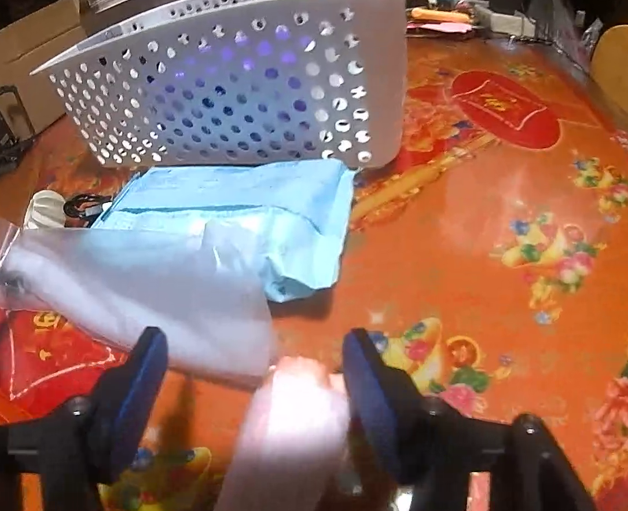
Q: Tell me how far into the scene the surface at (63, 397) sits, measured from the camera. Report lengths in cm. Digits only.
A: 14.5
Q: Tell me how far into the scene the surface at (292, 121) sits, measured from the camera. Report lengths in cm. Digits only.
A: 20.3
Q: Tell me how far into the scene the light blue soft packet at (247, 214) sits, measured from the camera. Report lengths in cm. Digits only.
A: 16.4
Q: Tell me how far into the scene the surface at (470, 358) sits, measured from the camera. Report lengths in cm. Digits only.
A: 14.5
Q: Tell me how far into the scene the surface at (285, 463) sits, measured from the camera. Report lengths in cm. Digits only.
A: 9.7
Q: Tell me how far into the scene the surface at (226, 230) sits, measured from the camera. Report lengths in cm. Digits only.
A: 16.1
